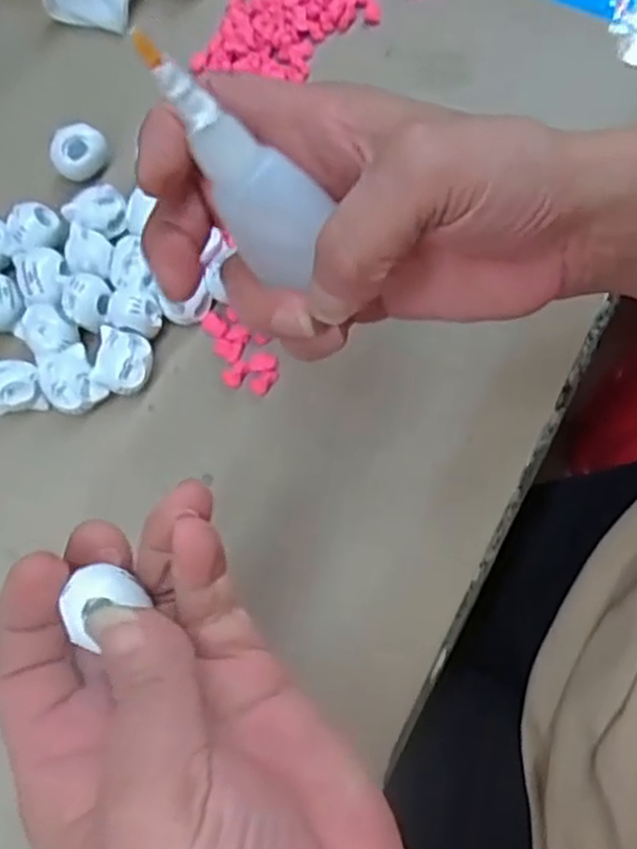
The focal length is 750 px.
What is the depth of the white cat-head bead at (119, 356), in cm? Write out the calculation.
Endpoints: (117, 328), (118, 396)
True span ≈ 2.8 cm
Span in the image = √((118 - 117)² + (396 - 328)²) = 68 px
Depth = focal length × true span / span in the image = 750 × 2.8 / 68 = 30.9 cm
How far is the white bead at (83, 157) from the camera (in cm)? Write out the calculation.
Endpoints: (78, 123), (78, 184)
True span ≈ 2.9 cm
Span in the image = 184 - 123 = 61 px
Depth = focal length × true span / span in the image = 750 × 2.9 / 61 = 35.7 cm
